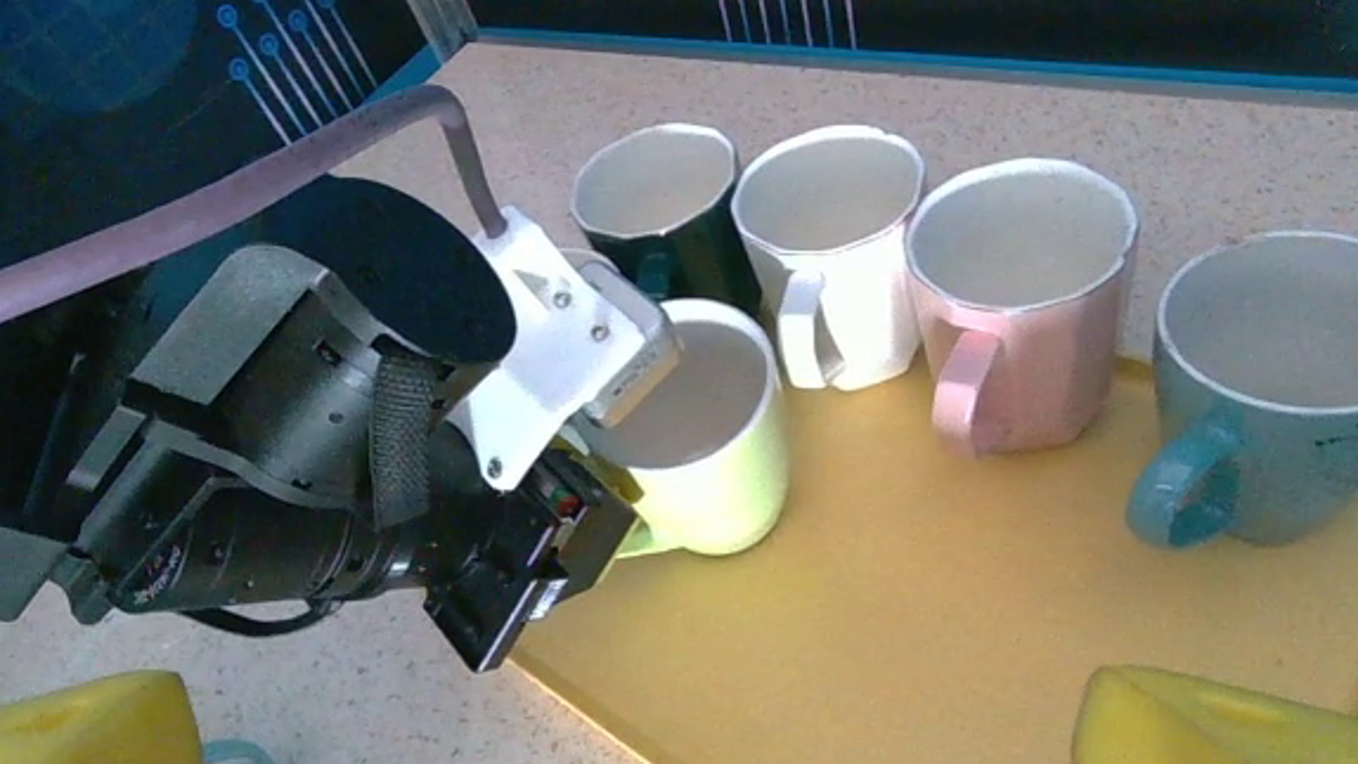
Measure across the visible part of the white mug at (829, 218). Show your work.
Physical size ≈ 12.1 cm
Endpoints: (829, 126), (829, 386)
Apparent size = 386 - 126 = 260 px
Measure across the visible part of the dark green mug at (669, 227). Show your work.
Physical size ≈ 6.8 cm
Endpoints: (587, 239), (732, 218)
Apparent size = √((732 - 587)² + (239 - 218)²) = 147 px
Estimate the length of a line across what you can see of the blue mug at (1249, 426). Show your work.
Physical size ≈ 11.4 cm
Endpoints: (1249, 237), (1249, 540)
Apparent size = 540 - 237 = 303 px
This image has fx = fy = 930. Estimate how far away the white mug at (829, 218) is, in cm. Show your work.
Distance from the camera = focal length · physical size / apparent size = 930 · 12.1 / 260 = 43.3 cm
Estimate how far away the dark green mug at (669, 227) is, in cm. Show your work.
Distance from the camera = focal length · physical size / apparent size = 930 · 6.8 / 147 = 43.0 cm
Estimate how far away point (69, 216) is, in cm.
71.2
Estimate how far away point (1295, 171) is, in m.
0.475
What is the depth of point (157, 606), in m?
0.213
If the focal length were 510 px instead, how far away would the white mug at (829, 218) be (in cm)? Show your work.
Distance from the camera = focal length · physical size / apparent size = 510 · 12.1 / 260 = 23.7 cm
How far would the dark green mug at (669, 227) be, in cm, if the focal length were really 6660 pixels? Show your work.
Distance from the camera = focal length · physical size / apparent size = 6660 · 6.8 / 147 = 308.1 cm
